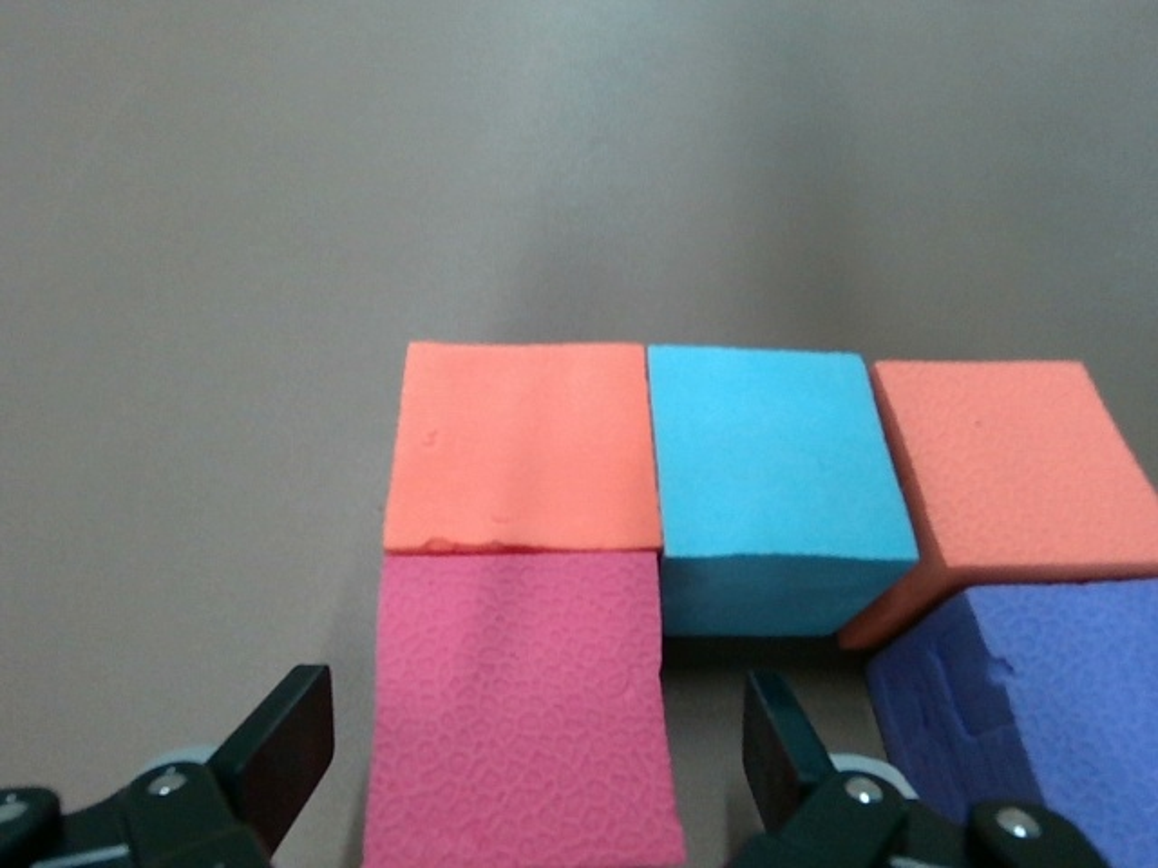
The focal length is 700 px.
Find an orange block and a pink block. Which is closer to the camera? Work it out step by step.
Orange block: pixel (525, 443), depth ≈ 16.7 cm
Pink block: pixel (520, 706), depth ≈ 13.5 cm
Depths: 13.5 < 16.7
Answer: pink block
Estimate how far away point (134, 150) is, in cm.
30.8
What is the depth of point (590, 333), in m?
0.267
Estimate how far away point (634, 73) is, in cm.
36.3
